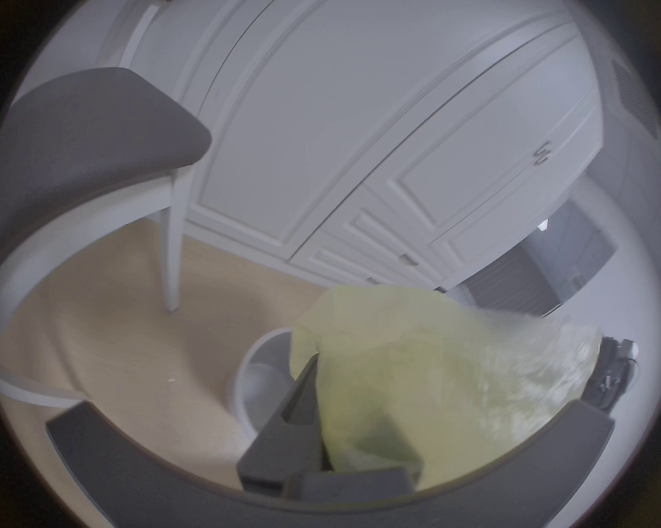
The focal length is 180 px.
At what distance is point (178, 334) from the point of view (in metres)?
0.34

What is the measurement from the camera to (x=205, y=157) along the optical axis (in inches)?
12.58

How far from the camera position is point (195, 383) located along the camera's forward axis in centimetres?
30.3

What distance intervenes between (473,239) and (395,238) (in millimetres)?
403

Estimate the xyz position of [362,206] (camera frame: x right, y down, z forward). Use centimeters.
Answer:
(9.1, -16.5, 48.2)

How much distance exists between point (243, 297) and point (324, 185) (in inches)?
16.03

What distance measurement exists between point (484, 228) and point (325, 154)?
709 mm

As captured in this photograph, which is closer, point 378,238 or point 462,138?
point 462,138

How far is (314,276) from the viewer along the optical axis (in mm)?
733

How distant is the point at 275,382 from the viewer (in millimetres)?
427

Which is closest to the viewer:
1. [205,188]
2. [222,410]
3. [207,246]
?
[222,410]

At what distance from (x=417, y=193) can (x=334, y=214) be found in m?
0.25

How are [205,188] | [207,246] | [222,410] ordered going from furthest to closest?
[207,246] → [205,188] → [222,410]

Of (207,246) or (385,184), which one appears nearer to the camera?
(385,184)

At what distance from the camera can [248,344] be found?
0.45 m

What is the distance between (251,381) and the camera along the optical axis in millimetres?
389

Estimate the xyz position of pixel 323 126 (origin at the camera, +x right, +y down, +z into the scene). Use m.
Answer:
(-0.013, -0.289, 0.315)

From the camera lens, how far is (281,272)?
0.69 m

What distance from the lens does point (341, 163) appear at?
0.39 metres

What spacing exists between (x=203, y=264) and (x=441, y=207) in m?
0.78

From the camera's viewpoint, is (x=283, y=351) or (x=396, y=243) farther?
(x=396, y=243)

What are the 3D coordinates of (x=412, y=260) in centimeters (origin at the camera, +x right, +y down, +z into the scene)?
(34.2, -1.9, 69.6)

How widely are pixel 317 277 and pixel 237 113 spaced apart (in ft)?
1.99
